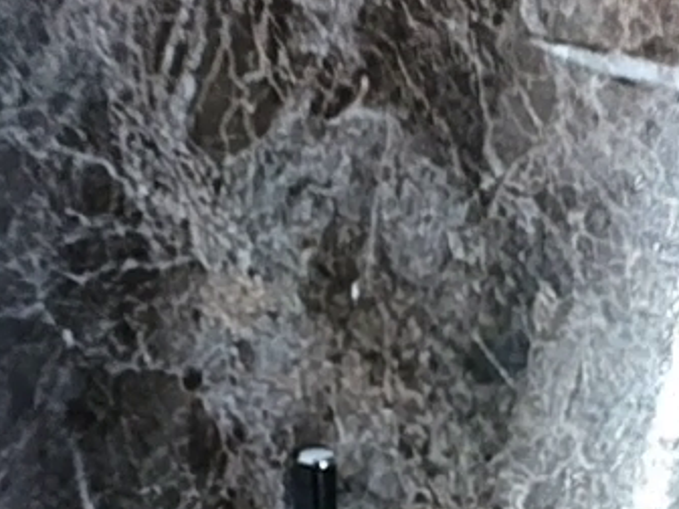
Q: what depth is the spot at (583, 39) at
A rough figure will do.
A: 10 centimeters
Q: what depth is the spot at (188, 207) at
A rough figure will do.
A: 10 centimeters
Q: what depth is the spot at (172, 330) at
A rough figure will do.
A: 10 centimeters
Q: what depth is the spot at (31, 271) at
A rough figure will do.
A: 10 centimeters
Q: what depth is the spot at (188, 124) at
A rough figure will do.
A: 10 centimeters
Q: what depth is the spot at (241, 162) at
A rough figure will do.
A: 10 centimeters
